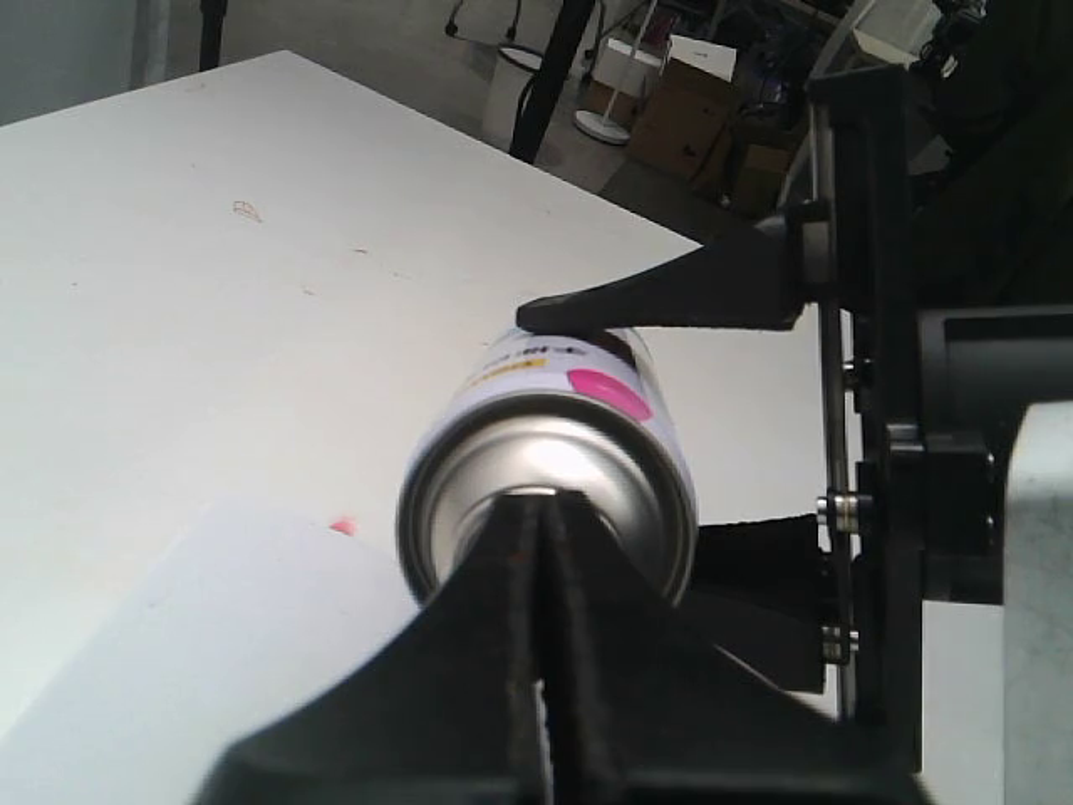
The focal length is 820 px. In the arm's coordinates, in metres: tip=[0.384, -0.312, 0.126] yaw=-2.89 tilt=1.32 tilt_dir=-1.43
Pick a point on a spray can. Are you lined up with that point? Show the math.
Spray can: at (552, 443)
Spot straight below the gripper: below the picture
Error right in the picture ≈ 0.000 m
Error up in the picture ≈ 0.026 m
Picture right, in the arm's axes = (cos(yaw), sin(yaw)) = (cos(-2.89), sin(-2.89)) = (-0.969, -0.249)
Picture up, in the arm's axes = (-sin(yaw), cos(yaw)) = (0.249, -0.969)
Move = error right × picture right + error up × picture up = 0.000 × (-0.969, -0.249) + 0.026 × (0.249, -0.969) = (0.006, -0.025) m
Target = tip + move = (0.384, -0.312) + (0.006, -0.025) = (0.390, -0.337) m
Length of the move = √(0.006² + (-0.025)²) = 0.026 m
Lined up (within 0.02 m)? 0.026 ≥ 0.02, so no
